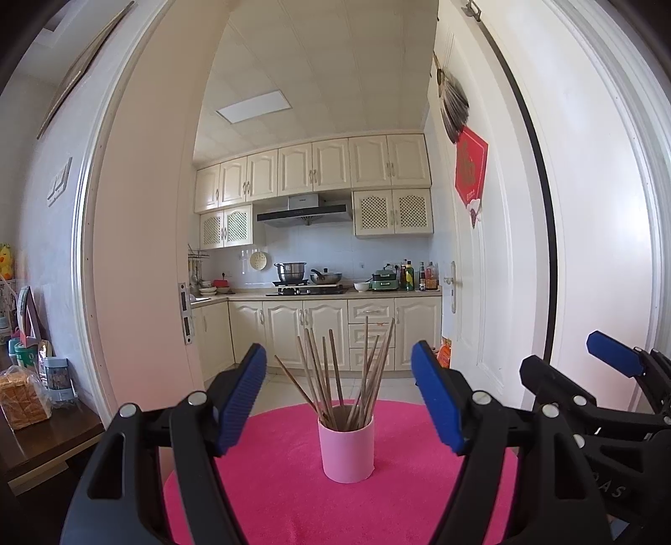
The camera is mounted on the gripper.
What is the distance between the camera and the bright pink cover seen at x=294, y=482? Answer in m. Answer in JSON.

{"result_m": 0.30}

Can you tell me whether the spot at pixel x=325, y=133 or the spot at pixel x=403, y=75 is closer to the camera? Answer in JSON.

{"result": "spot at pixel x=403, y=75"}

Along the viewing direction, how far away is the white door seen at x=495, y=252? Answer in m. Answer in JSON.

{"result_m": 0.66}

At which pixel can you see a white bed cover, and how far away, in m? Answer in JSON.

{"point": null, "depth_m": null}

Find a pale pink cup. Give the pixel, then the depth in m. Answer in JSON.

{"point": [346, 450], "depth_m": 0.30}

